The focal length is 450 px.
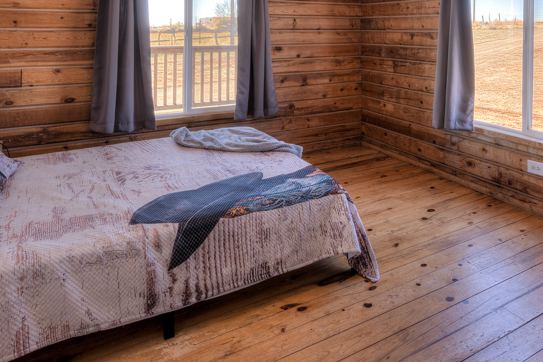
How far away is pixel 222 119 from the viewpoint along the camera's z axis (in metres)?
4.52

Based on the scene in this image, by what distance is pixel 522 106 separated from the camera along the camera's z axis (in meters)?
3.53

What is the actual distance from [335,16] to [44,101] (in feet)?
10.2

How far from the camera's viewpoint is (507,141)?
362 cm

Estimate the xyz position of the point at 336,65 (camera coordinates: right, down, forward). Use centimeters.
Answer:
(75, -136, 504)

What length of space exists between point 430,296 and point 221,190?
1249mm

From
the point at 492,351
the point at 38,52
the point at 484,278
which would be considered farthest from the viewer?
the point at 38,52

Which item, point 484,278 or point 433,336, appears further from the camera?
point 484,278

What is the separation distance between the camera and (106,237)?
2.02 m

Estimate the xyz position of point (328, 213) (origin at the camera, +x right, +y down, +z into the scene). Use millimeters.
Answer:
(317, 153, 2534)

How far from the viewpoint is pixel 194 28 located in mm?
4237

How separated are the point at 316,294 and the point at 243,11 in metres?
2.86

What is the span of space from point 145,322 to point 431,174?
3.03 meters

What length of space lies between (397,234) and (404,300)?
783mm

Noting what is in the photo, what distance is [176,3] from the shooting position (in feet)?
13.4

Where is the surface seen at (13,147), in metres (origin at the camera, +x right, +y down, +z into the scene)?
(-2.09, -0.31, 3.70)

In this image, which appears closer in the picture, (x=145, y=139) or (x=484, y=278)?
(x=484, y=278)

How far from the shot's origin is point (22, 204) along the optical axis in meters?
2.33

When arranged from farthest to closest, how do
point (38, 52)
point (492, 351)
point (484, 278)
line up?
1. point (38, 52)
2. point (484, 278)
3. point (492, 351)

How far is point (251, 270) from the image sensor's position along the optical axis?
236 cm

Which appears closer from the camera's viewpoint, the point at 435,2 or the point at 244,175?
the point at 244,175

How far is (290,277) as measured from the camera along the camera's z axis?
9.02 feet

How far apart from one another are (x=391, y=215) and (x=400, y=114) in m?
1.63
